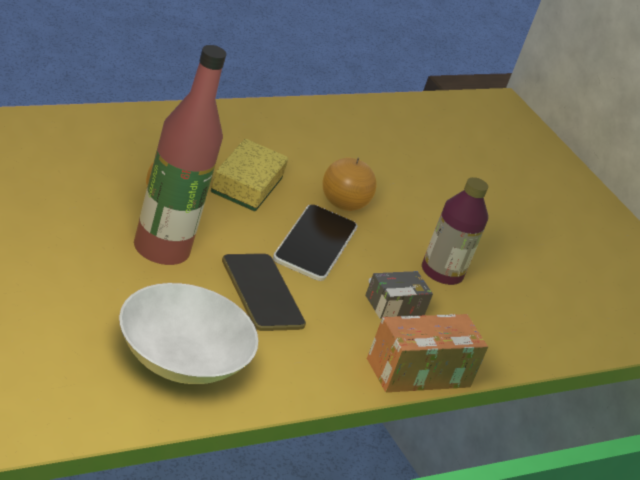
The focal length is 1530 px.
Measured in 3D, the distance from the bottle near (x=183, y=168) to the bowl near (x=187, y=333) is 0.20 metres.
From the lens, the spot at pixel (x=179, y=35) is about 4.14 metres away.
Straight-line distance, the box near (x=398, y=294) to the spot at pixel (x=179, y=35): 2.28 metres.
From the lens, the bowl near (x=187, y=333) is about 1.88 metres away.
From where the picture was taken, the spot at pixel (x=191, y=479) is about 2.82 metres away.
